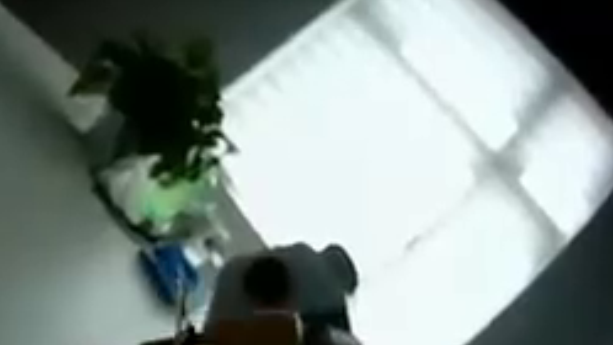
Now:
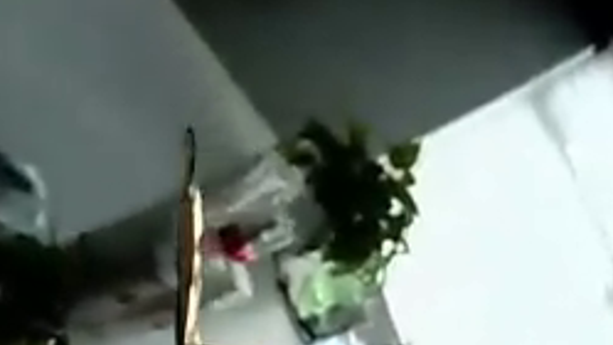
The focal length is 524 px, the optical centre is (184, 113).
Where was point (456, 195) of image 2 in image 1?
[290, 110]
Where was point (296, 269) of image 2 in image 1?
[117, 180]
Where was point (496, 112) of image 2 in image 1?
[319, 31]
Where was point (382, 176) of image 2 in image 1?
[181, 74]
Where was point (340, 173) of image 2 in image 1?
[138, 79]
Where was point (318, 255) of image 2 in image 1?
[141, 168]
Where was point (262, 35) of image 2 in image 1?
[79, 12]
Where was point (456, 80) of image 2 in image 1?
[273, 10]
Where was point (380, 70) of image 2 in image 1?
[197, 18]
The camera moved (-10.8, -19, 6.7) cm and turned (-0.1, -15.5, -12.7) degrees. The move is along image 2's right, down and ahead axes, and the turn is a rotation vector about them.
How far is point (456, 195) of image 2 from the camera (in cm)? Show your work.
In image 1: (290, 110)
Lens distortion: too large to triangulate
Depth by eye ≈ 233.0 cm
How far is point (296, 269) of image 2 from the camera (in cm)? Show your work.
In image 1: (117, 180)
Lens distortion: too large to triangulate
Depth by eye ≈ 103.1 cm
